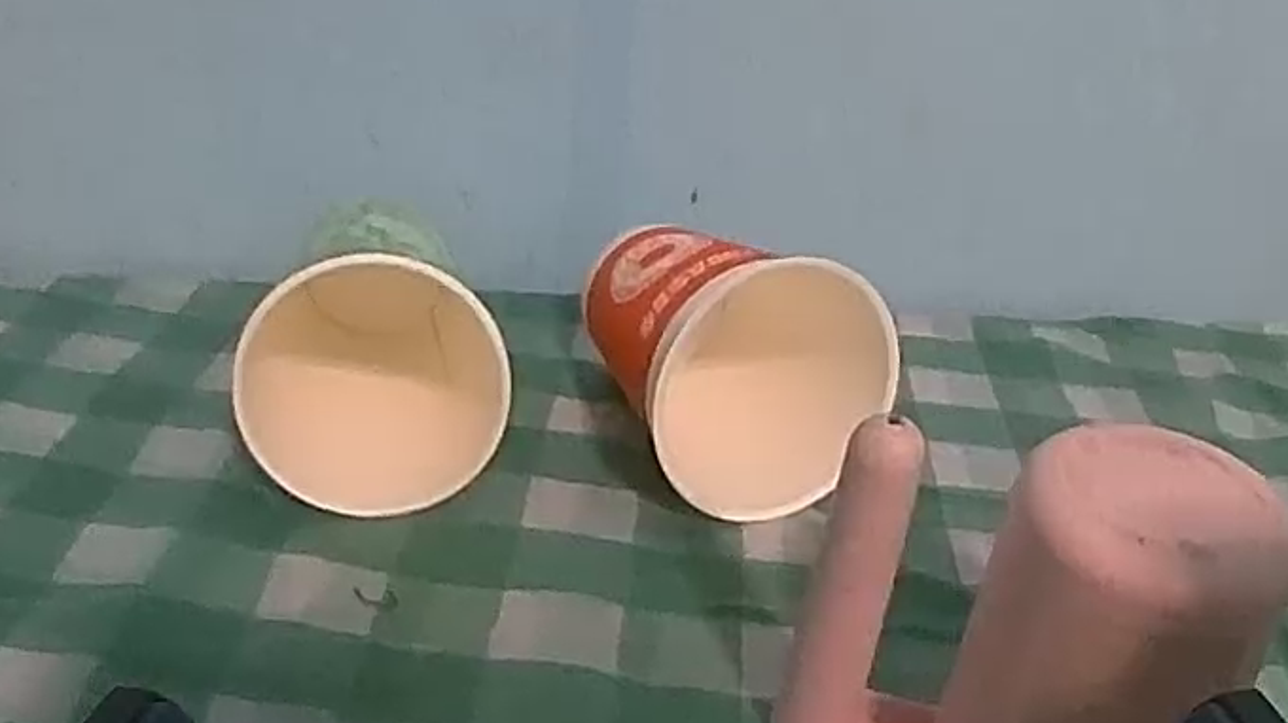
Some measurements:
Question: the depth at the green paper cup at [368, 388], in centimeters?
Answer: around 39.1 centimeters

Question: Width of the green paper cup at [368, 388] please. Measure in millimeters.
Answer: around 89 millimeters

